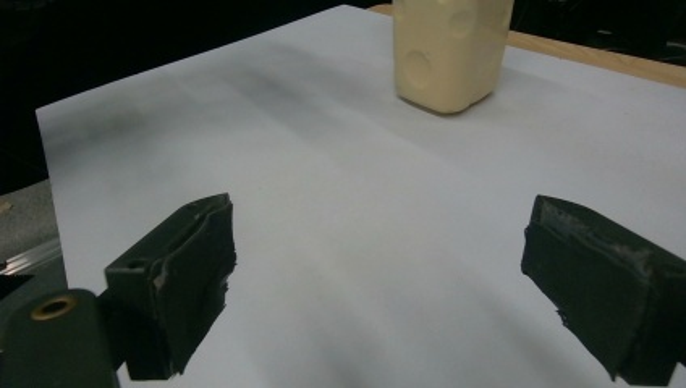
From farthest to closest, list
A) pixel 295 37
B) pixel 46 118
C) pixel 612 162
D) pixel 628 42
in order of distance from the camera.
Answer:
1. pixel 628 42
2. pixel 295 37
3. pixel 46 118
4. pixel 612 162

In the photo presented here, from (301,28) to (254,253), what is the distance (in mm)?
448

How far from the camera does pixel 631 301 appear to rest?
61 millimetres

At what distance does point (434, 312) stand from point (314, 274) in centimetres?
7.3

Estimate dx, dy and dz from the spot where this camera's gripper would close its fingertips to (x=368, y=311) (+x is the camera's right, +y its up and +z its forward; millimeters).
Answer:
(5, -58, 82)

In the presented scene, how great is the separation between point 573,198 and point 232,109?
33.0cm

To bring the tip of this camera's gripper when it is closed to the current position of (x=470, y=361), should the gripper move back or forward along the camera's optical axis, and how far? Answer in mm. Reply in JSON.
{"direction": "forward", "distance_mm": 56}

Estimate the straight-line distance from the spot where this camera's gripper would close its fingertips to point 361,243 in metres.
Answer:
0.120

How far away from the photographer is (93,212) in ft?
0.932

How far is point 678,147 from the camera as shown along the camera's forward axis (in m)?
0.262

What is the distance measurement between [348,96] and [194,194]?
19.0cm

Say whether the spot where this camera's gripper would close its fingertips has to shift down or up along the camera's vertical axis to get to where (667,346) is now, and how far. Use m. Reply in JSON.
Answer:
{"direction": "down", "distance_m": 0.019}

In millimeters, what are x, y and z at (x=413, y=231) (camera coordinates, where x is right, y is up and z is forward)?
(47, -25, 231)

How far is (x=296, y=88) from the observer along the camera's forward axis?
0.407 meters

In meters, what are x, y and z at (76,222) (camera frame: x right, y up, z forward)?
(-0.211, -0.023, 0.278)

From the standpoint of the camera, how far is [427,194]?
0.836 feet

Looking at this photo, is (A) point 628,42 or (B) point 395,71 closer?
(B) point 395,71

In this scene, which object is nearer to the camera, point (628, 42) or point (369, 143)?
point (369, 143)

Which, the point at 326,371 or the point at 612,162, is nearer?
the point at 326,371

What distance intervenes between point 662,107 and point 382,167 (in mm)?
250

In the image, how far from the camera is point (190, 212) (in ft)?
0.261

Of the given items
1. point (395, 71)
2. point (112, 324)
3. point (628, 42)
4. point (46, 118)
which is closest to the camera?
point (112, 324)

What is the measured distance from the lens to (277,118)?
36.0cm

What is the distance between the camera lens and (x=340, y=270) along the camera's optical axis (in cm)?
21.6

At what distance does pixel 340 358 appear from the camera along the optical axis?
0.580ft

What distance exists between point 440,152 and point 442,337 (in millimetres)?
157

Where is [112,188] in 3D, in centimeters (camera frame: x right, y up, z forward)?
(-20.1, 0.4, 30.6)
